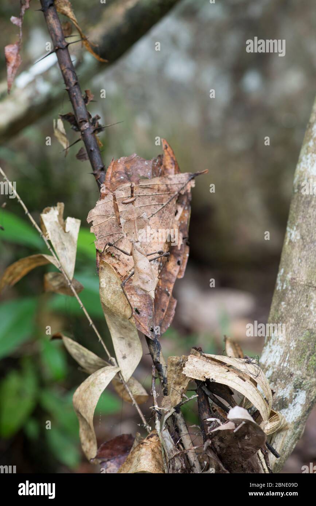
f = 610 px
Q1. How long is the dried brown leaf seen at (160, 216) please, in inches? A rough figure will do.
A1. roughly 4 inches

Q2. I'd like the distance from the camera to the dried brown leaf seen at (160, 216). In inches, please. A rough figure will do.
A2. roughly 14 inches

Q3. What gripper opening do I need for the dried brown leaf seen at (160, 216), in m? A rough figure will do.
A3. roughly 0.05 meters

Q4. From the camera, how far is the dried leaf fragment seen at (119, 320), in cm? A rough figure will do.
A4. roughly 33 centimeters

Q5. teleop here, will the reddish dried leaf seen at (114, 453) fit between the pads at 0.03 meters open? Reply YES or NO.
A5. YES

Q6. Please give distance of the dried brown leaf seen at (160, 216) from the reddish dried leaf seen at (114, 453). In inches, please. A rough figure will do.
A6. roughly 5 inches

